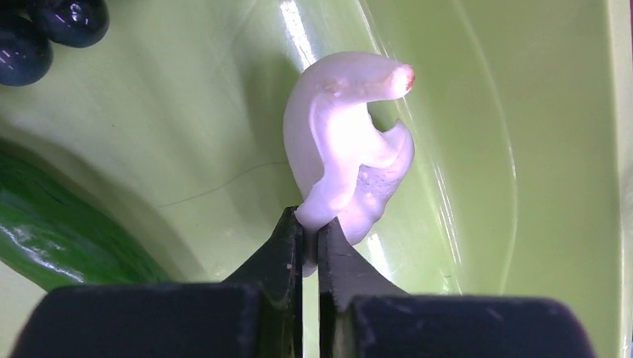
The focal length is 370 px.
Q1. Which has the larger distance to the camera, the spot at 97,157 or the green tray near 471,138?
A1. the green tray near 471,138

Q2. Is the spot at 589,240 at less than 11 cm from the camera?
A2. no

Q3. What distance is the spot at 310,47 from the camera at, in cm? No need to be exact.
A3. about 15 cm

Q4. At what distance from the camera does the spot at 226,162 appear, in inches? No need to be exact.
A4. about 6 in

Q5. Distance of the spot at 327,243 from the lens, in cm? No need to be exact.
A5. about 10 cm

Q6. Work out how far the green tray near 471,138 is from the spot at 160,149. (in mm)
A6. about 130 mm

